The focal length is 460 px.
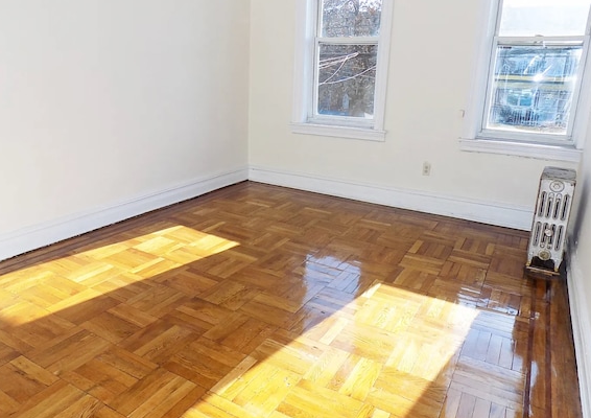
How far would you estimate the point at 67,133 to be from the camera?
9.14 ft

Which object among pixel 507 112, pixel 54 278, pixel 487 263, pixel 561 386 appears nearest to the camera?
pixel 561 386

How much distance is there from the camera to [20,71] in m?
2.47

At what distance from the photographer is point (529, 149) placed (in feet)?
10.8

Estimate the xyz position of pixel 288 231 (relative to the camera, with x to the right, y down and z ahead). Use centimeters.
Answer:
(-5, 16, 321)

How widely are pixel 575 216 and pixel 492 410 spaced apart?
6.00ft

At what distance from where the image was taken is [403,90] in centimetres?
364

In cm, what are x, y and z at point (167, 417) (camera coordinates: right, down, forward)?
(-41, 67, 149)

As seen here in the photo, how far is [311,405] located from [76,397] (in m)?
0.80

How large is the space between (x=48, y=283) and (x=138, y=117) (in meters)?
1.40

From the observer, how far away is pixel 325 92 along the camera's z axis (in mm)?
4093

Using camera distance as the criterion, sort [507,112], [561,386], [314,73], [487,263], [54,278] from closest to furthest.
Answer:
[561,386], [54,278], [487,263], [507,112], [314,73]

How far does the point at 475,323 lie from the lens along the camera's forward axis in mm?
2148

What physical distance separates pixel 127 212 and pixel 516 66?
117 inches

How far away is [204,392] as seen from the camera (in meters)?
1.62

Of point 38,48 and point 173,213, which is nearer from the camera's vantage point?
point 38,48

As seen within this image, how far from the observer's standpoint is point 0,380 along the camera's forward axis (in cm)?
162

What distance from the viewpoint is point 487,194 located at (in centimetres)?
350

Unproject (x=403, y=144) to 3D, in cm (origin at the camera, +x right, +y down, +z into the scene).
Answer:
(87, -52, 375)

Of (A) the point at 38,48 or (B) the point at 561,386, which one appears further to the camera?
(A) the point at 38,48

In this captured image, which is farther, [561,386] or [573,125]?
[573,125]

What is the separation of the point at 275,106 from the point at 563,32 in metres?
2.29

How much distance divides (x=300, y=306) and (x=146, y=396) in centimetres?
85
